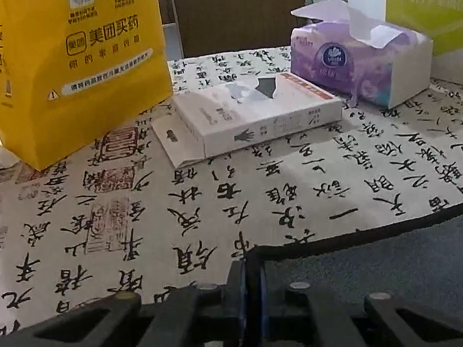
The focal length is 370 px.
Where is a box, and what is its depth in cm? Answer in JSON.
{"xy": [248, 111], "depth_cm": 30.6}
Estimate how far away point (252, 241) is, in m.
0.22
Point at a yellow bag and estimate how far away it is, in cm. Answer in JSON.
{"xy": [85, 62], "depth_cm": 27.6}
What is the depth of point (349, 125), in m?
0.32
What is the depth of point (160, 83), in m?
0.37
